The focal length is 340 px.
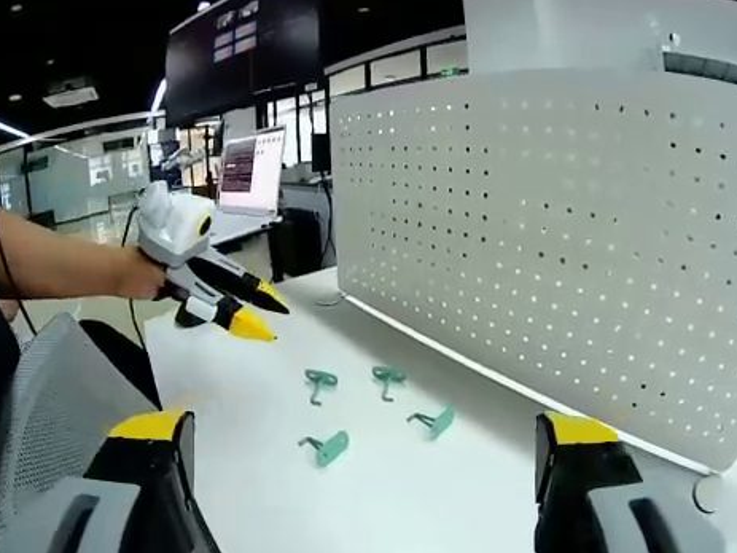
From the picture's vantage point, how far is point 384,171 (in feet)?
1.577

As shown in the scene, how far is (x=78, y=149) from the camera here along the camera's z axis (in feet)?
12.264

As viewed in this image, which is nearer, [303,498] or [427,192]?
[303,498]

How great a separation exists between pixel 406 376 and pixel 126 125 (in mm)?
6248

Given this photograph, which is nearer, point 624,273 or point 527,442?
point 624,273

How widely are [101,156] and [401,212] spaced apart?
236.45 inches

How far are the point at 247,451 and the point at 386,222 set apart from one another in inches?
14.61

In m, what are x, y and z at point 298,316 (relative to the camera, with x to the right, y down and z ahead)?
(-0.125, 0.072, 0.592)

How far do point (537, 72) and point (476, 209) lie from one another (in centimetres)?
17.4

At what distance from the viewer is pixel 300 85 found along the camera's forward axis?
0.634 m

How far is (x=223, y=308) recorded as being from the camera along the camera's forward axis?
0.318 metres

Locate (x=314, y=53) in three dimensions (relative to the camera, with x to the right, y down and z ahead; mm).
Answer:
(-113, -473, 596)

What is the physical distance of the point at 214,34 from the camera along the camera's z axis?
26.27 inches

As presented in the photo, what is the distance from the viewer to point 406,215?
0.471 m

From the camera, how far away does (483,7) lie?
84.66 inches

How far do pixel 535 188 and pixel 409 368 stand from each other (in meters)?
0.280

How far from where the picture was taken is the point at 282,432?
33.5 cm

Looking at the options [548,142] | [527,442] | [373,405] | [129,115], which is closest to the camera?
[548,142]

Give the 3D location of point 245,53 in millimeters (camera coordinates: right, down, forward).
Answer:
(-299, -546, 654)

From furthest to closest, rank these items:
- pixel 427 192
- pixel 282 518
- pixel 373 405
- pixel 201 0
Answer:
pixel 201 0
pixel 427 192
pixel 373 405
pixel 282 518

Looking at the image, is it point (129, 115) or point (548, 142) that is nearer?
point (548, 142)

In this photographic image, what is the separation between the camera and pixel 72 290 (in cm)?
27.0

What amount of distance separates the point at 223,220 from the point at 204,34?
55.8 centimetres
